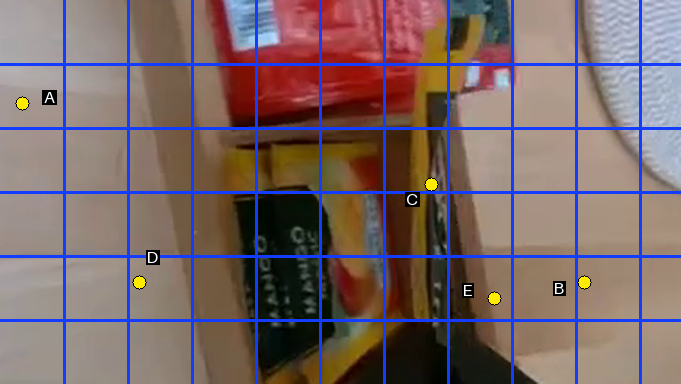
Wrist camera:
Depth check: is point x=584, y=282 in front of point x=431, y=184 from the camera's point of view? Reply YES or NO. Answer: NO.
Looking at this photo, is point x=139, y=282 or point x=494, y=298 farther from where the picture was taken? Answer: point x=494, y=298
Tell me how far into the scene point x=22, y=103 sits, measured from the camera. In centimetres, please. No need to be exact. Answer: 17
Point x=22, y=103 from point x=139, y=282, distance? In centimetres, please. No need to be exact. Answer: 6
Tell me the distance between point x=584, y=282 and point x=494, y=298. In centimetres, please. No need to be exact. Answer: 6
